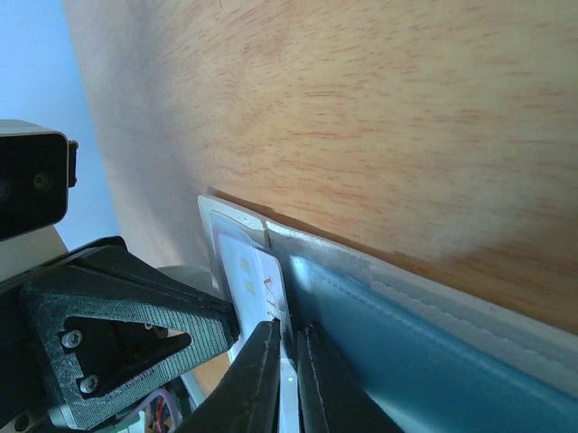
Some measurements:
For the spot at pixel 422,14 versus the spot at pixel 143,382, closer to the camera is the spot at pixel 422,14.
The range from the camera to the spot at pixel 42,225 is 15.7 cm.
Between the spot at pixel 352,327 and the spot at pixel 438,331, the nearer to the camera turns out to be the spot at pixel 438,331.
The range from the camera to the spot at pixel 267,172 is 10.2 cm.
